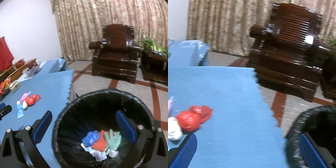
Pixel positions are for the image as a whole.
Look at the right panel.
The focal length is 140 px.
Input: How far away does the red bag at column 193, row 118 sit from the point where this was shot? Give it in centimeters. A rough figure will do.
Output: 28
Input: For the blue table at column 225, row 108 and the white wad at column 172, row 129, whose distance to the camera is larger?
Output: blue table
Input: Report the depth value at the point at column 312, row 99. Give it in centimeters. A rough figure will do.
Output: 136
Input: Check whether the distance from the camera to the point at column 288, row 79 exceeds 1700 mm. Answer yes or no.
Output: no
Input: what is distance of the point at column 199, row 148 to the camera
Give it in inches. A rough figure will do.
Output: 10
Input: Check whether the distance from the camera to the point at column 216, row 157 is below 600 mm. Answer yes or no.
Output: yes
